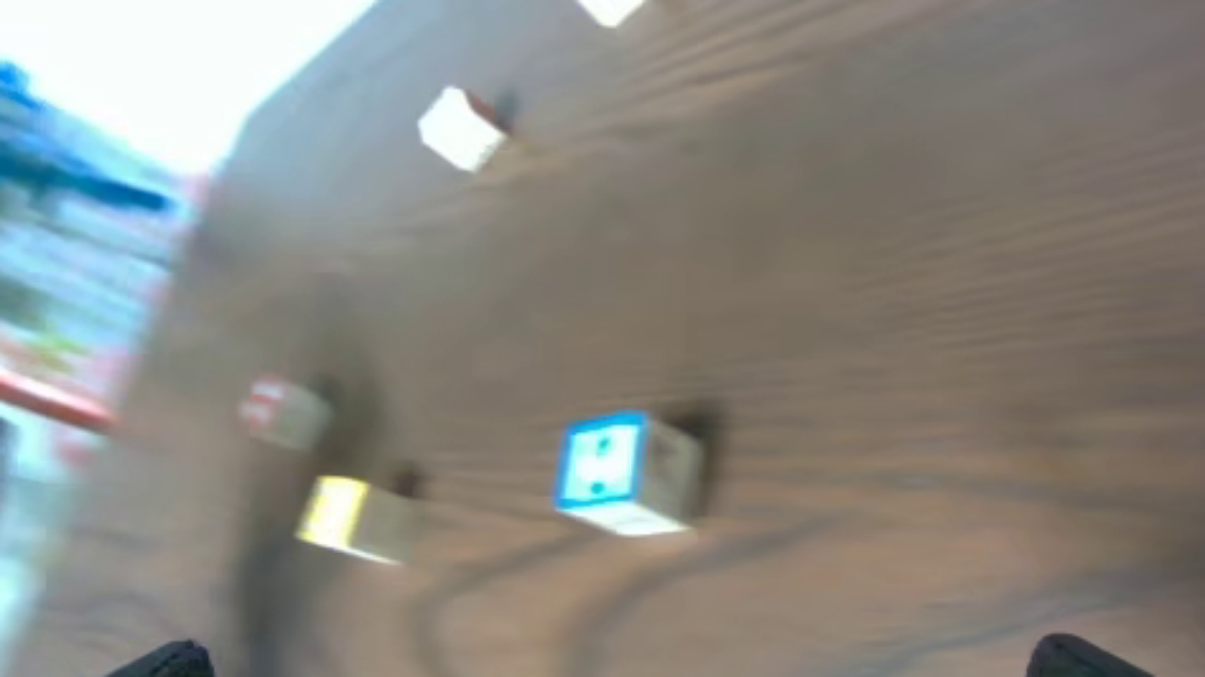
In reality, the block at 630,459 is 4.5 cm wide.
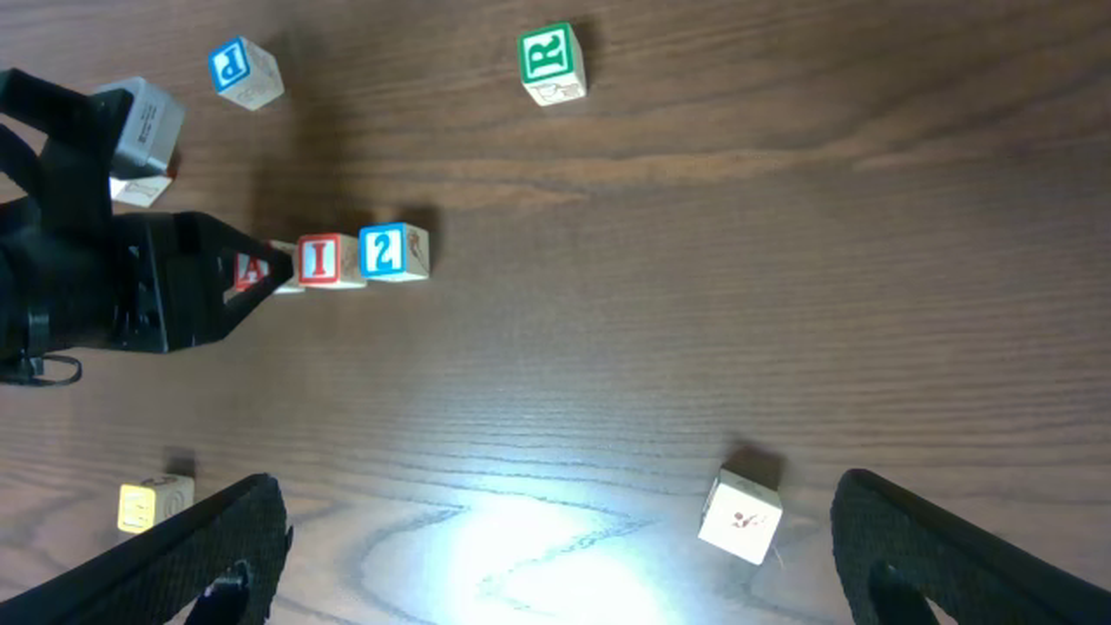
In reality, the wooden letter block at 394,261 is 3.9 cm wide.
